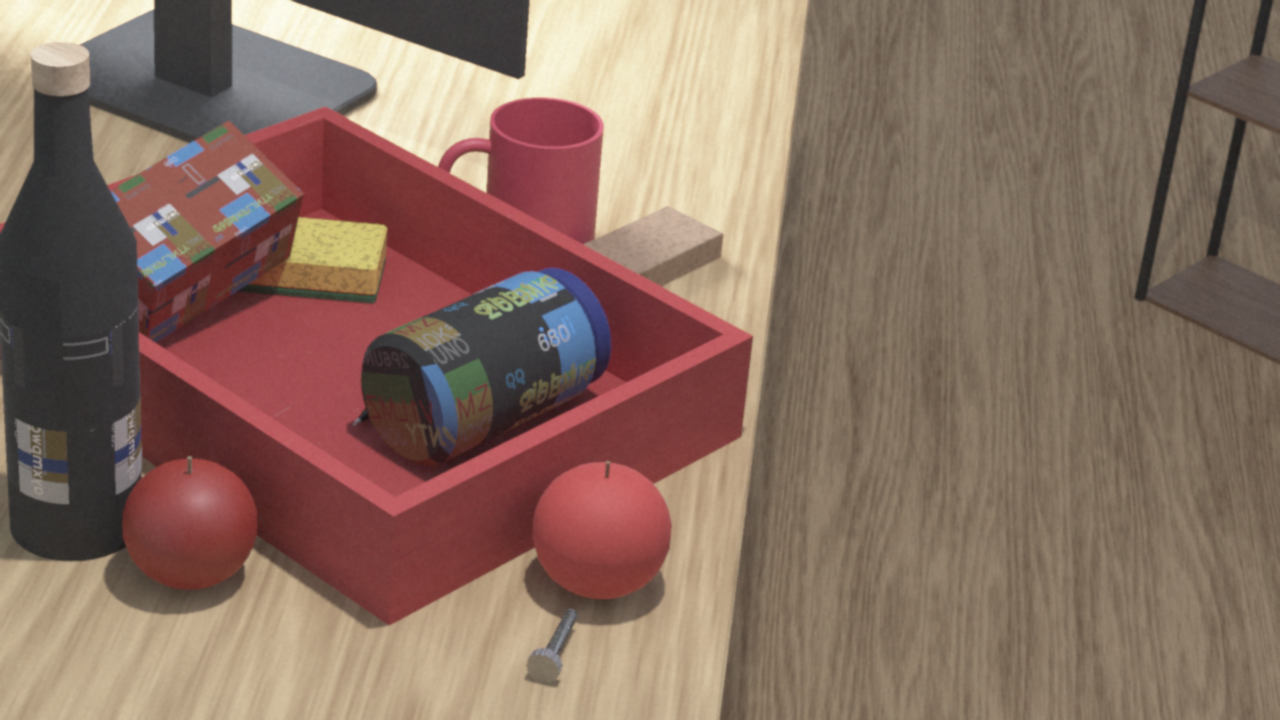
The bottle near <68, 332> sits 1.47 m from the camera.
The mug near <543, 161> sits 1.84 m from the camera.
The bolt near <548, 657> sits 1.48 m from the camera.
